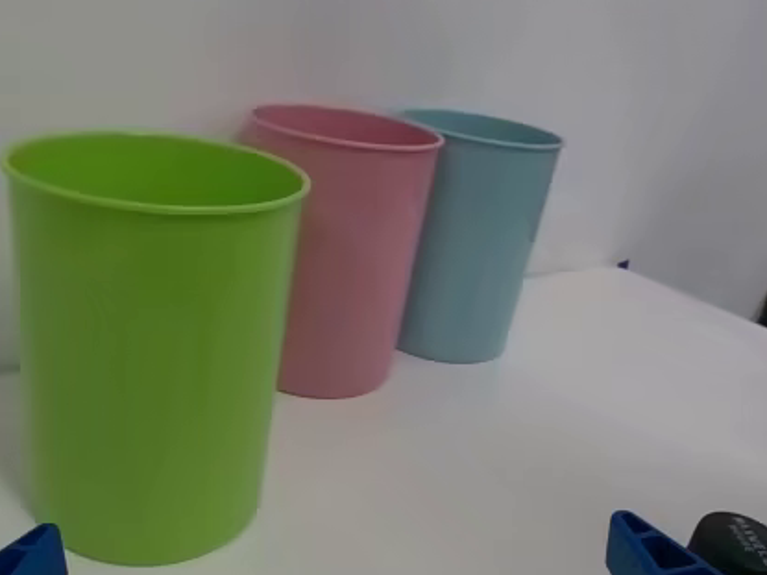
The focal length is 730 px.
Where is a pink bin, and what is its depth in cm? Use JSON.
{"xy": [363, 222], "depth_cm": 56.2}
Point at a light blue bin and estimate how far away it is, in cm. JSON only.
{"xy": [488, 193], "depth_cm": 64.7}
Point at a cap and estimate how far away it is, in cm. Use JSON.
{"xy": [751, 555], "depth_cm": 22.3}
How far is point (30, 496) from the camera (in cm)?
44.7
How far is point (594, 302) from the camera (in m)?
0.949
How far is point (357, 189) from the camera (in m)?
0.547
